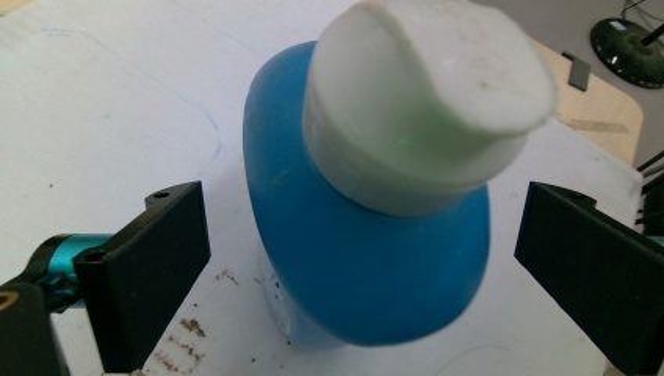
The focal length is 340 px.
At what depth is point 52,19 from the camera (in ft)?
0.871

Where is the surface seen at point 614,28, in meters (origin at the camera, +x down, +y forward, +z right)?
(-0.690, 1.458, 1.220)

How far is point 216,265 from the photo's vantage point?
21.3cm

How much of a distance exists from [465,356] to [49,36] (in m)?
0.378

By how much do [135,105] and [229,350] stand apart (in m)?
0.184

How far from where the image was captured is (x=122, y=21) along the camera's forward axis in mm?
276

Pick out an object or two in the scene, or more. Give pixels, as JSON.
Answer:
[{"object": "bottle", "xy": [353, 259]}]

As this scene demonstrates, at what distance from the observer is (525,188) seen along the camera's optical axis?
275mm

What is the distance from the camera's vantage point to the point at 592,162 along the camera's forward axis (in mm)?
300

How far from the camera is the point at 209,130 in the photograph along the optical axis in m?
0.250

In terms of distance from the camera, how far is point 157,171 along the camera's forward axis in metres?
0.231

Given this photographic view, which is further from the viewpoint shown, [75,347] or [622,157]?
[622,157]

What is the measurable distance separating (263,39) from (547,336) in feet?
1.031

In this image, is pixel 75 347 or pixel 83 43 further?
pixel 83 43

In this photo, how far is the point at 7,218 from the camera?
204 millimetres

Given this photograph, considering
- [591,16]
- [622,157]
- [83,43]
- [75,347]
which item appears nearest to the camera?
[75,347]

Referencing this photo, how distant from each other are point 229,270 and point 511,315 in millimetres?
191

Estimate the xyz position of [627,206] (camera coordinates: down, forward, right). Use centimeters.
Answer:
(1.5, 28.7, 25.1)
